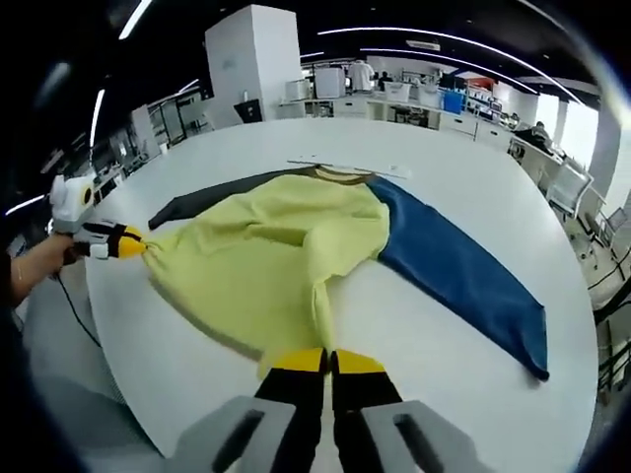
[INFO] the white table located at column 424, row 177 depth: 14.9 inches
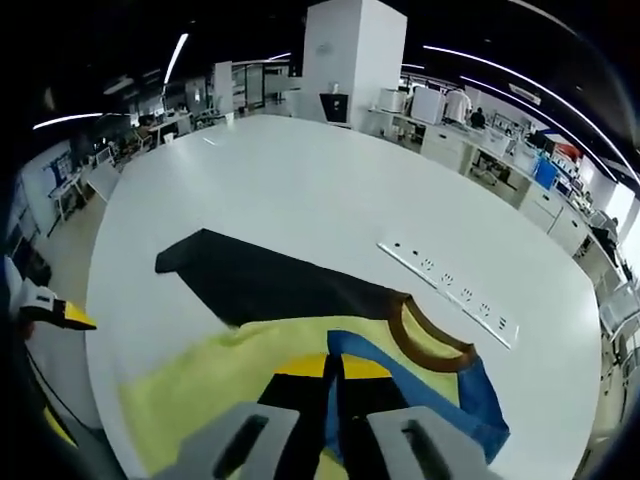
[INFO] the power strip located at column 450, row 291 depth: 11.3 inches
